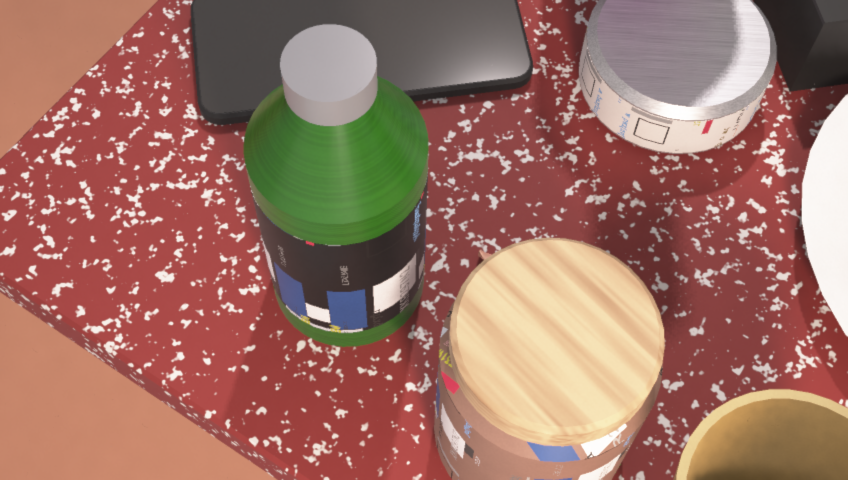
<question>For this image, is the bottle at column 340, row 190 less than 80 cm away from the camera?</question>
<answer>yes</answer>
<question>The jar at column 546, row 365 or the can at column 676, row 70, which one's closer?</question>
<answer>jar</answer>
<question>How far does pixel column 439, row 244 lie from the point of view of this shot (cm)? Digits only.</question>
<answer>49.3</answer>
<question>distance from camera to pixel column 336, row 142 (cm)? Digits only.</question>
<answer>36.3</answer>
